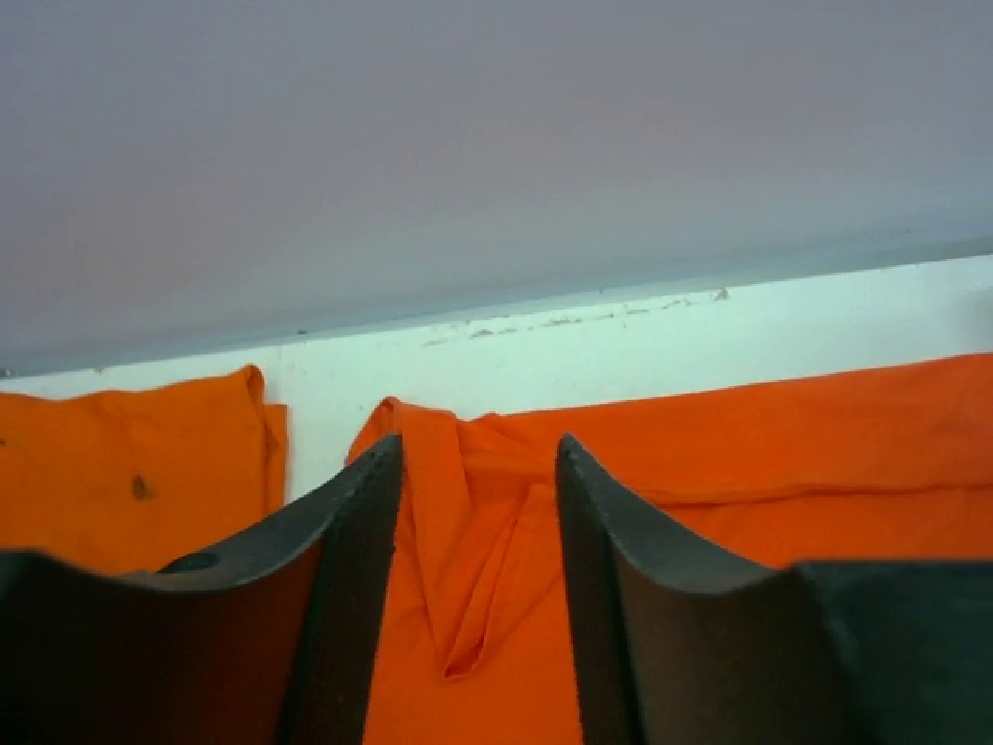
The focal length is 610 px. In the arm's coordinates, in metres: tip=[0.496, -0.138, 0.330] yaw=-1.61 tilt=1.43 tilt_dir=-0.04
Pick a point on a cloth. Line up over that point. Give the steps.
Cloth: at (121, 481)
Going straight down, the gripper lands at: (484, 670)
Offset right in the image ≈ -0.268 m
Offset up in the image ≈ 0.121 m
Image right, in the arm's axes = (cos(yaw), sin(yaw)) = (cos(-1.61), sin(-1.61)) = (-0.039, -0.999)
Image up, in the arm's axes = (-sin(yaw), cos(yaw)) = (0.999, -0.039)
Move = offset right × image right + offset up × image up = -0.268 × (-0.039, -0.999) + 0.121 × (0.999, -0.039) = (0.131, 0.263) m
Goal = tip + move = (0.496, -0.138) + (0.131, 0.263) = (0.627, 0.125) m
Distance to move = √(0.131² + 0.263²) = 0.294 m
Lined up already (within 0.02 m)? 0.294 ≥ 0.02, so no
